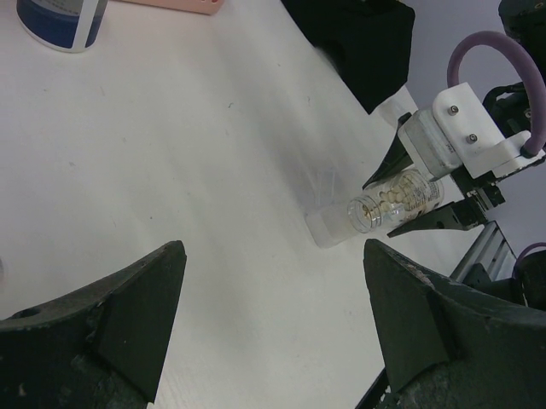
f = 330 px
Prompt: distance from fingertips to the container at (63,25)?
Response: 21.7 centimetres

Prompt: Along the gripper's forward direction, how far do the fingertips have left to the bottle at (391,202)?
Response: 11.7 centimetres

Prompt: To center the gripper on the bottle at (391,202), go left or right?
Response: right

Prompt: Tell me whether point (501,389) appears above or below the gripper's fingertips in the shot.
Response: below

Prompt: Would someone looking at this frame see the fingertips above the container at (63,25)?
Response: no

